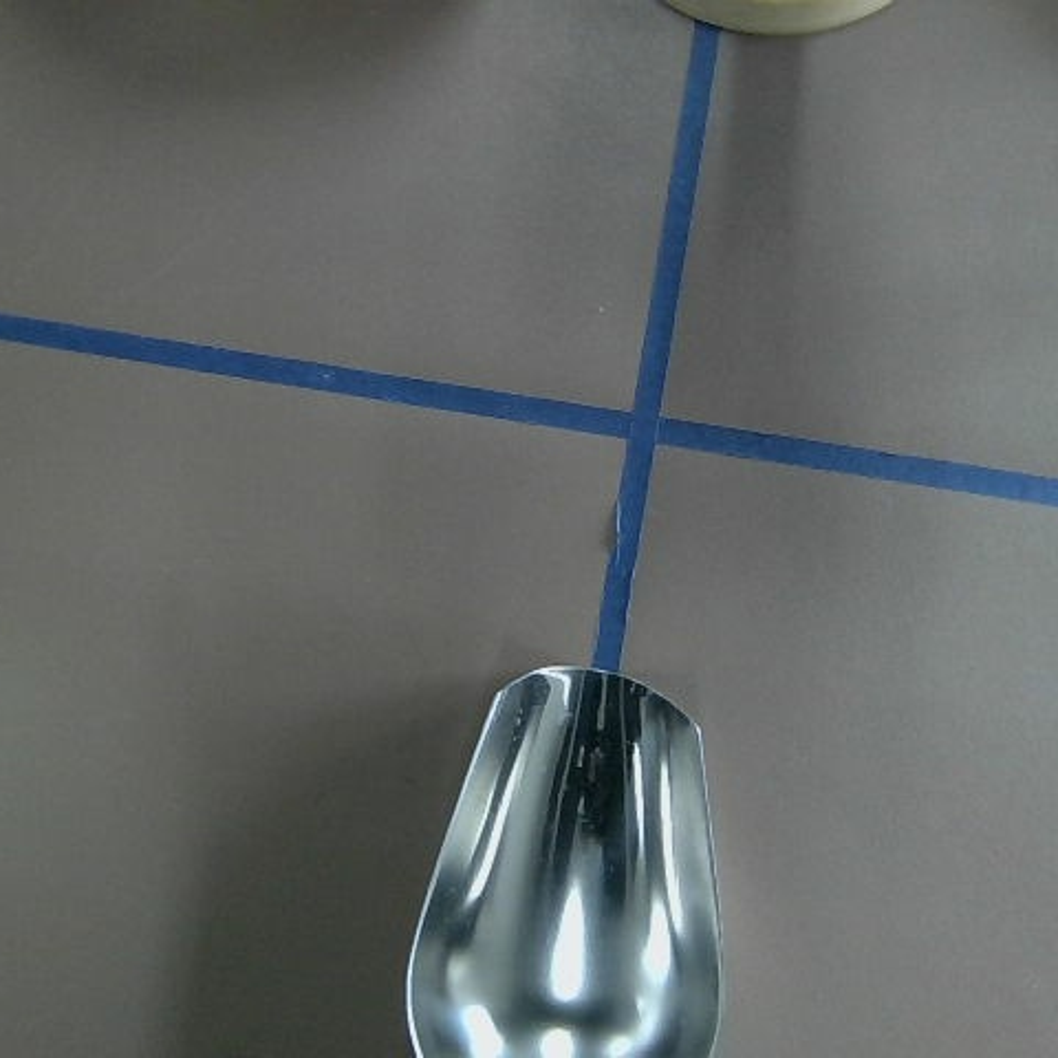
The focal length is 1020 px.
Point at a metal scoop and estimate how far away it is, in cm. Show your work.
Pixel: (569, 920)
Edges: (437, 862), (713, 862)
Size in the image = 713 - 437 = 276 px
True size ≈ 9.2 cm
Distance from the camera = focal length × true size / size in the image = 1020 × 9.2 / 276 = 34.0 cm
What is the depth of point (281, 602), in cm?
36.8
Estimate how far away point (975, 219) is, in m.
0.377
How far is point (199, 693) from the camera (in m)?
0.365
